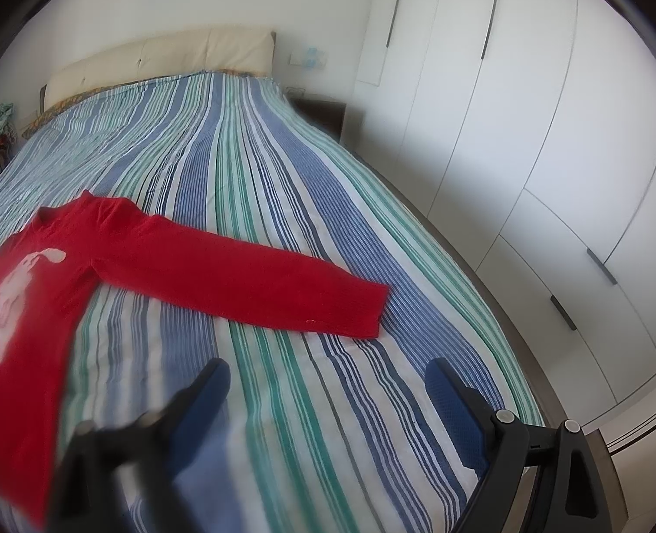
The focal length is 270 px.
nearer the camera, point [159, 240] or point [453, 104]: Point [159, 240].
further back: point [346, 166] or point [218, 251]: Point [346, 166].
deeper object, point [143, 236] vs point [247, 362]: Point [143, 236].
